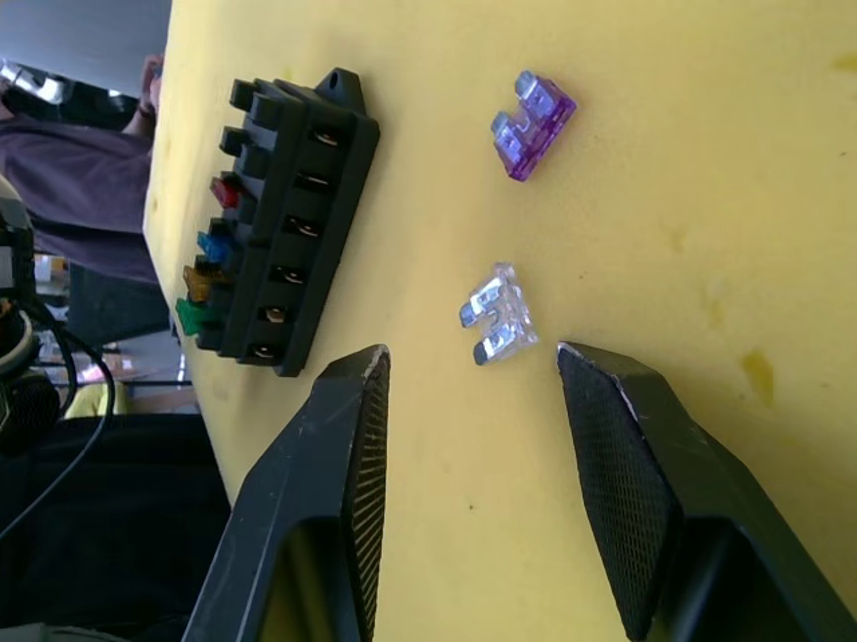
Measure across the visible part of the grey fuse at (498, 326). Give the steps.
Real size ~ 1.6 cm
Opposite edges: (484, 285), (509, 355)
Apparent size = sqrt((509 - 484)**2 + (355 - 285)**2) = 74 px
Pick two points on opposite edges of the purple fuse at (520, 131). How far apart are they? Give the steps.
Real size ~ 1.8 cm
Opposite edges: (502, 160), (553, 83)
Apparent size = sqrt((553 - 502)**2 + (160 - 83)**2) = 92 px
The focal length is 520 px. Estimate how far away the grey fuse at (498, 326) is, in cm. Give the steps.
Distance from the camera = focal length * real size / apparent size = 520 * 1.6 / 74 = 11.2 cm
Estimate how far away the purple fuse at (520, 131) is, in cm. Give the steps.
Distance from the camera = focal length * real size / apparent size = 520 * 1.8 / 92 = 10.2 cm
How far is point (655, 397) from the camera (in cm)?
7.2
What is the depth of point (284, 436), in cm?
6.9
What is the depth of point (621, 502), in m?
0.073
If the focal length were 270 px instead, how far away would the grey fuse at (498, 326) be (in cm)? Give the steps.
Distance from the camera = focal length * real size / apparent size = 270 * 1.6 / 74 = 5.8 cm
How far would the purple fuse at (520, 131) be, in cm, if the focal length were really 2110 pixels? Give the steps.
Distance from the camera = focal length * real size / apparent size = 2110 * 1.8 / 92 = 41.3 cm
